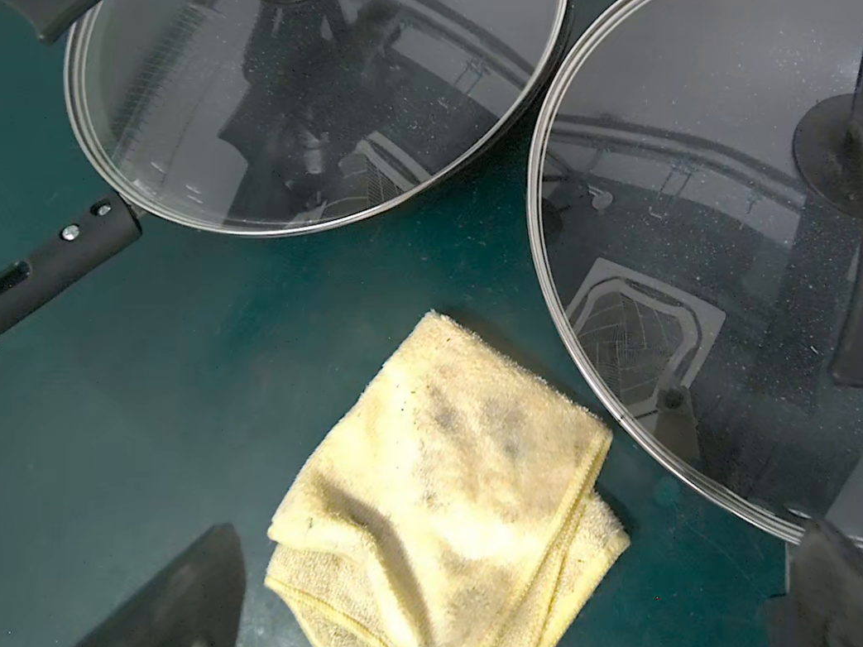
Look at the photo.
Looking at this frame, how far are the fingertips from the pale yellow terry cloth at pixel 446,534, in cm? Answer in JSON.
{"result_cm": 22.5}

